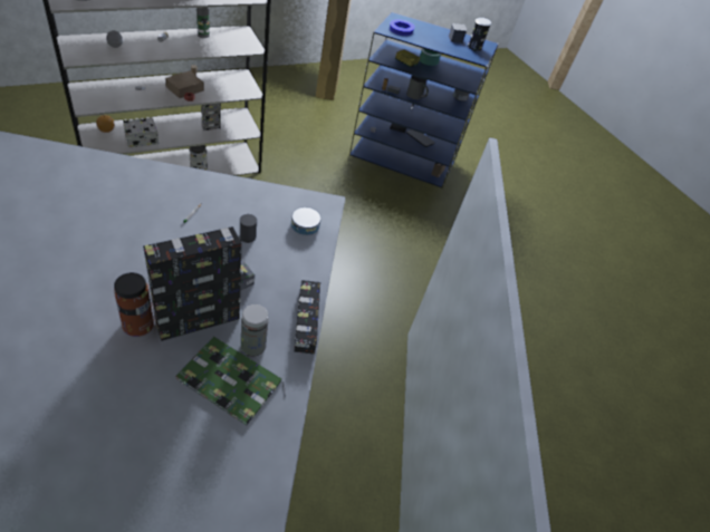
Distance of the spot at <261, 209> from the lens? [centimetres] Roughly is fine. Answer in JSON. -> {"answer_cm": 160}
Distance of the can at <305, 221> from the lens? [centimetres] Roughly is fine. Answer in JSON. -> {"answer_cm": 154}
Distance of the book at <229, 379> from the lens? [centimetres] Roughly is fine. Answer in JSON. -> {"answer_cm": 119}
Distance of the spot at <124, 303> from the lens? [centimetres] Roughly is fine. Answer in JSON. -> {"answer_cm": 114}
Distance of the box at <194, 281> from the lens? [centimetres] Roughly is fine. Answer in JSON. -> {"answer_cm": 114}
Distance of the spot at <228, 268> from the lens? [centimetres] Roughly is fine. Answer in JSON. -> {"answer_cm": 116}
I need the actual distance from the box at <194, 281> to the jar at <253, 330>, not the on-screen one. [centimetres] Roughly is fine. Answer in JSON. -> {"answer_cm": 17}
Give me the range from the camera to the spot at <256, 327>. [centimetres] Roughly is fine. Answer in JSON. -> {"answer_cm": 117}
